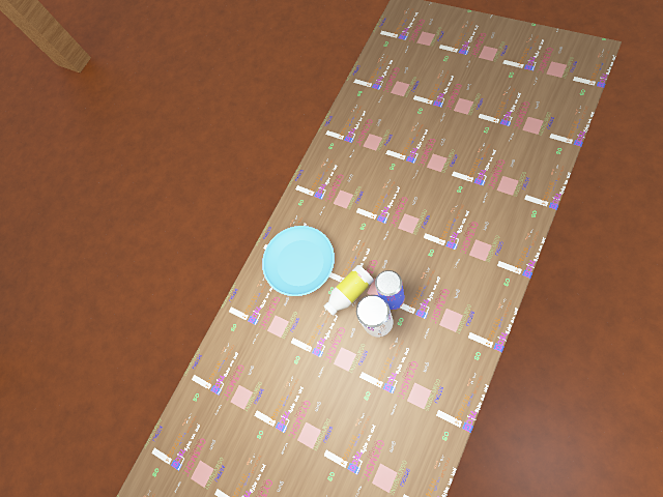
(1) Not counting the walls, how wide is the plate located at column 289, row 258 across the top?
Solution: Approximately 165 mm.
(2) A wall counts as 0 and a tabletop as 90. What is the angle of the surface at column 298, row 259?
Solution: Approximately 90°.
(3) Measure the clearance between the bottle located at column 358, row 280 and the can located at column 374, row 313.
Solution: Approximately 33 mm.
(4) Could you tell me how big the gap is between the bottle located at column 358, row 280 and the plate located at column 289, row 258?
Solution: Approximately 28 mm.
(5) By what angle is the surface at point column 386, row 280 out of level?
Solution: Approximately 0°.
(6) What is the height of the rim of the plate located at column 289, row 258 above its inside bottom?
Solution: Approximately 21 mm.
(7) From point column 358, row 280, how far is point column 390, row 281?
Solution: Approximately 114 mm.
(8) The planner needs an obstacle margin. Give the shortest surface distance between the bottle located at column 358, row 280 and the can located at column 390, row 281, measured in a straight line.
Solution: Approximately 26 mm.
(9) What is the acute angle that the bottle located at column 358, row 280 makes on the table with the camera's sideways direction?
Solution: Approximately 44°.
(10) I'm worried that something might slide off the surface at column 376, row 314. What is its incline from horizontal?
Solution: Approximately 0°.
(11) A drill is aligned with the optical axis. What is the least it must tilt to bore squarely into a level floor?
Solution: Approximately 23°.
